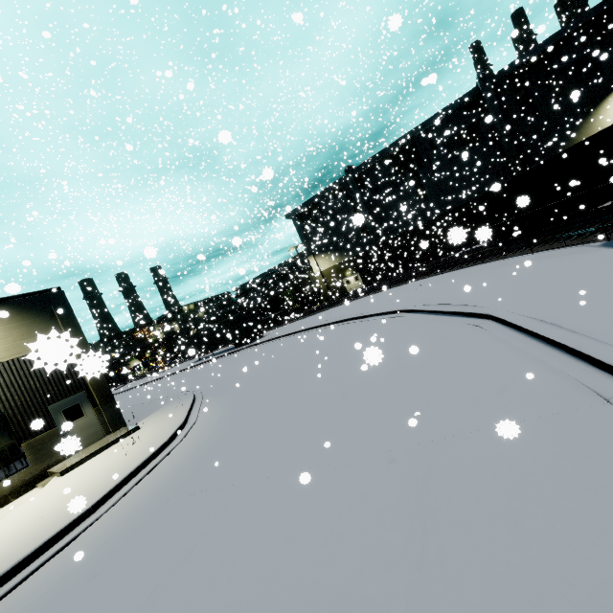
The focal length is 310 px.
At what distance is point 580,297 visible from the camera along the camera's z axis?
748 centimetres

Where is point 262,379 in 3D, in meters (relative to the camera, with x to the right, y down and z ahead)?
(-2.11, 3.54, 14.81)

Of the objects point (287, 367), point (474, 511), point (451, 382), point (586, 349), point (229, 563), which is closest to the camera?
point (474, 511)

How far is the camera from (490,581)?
2742 millimetres

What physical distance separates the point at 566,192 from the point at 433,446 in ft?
69.4

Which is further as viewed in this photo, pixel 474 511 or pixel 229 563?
pixel 229 563

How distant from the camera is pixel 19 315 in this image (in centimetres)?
1391

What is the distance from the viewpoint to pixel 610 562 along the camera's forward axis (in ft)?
8.29

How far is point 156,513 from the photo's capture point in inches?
257

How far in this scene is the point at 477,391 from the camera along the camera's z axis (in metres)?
5.88

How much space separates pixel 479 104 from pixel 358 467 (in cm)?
4194

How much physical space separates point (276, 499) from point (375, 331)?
404 inches

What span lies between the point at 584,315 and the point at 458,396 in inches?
130

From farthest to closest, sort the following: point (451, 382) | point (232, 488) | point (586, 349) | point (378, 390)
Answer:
point (378, 390), point (451, 382), point (232, 488), point (586, 349)

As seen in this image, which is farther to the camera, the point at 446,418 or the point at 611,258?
the point at 611,258

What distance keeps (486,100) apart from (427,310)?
3123 cm

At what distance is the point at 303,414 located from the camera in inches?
333

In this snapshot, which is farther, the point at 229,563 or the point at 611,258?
the point at 611,258

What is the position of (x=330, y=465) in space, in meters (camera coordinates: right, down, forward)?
(0.44, 2.88, 5.53)

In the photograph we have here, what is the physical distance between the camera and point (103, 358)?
1.12 meters

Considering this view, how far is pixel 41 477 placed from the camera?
12898 mm

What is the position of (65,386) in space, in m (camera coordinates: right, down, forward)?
(-11.30, 3.75, 14.38)

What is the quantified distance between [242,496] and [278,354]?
14.3m
